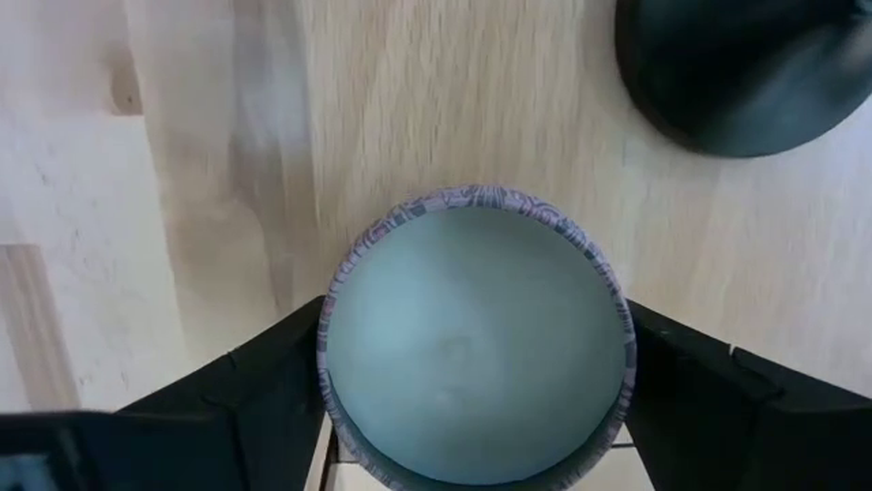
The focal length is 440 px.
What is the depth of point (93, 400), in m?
0.17
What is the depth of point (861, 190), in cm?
12.4
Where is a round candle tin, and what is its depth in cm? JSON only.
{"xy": [476, 334], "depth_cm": 9.3}
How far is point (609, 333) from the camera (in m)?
0.09
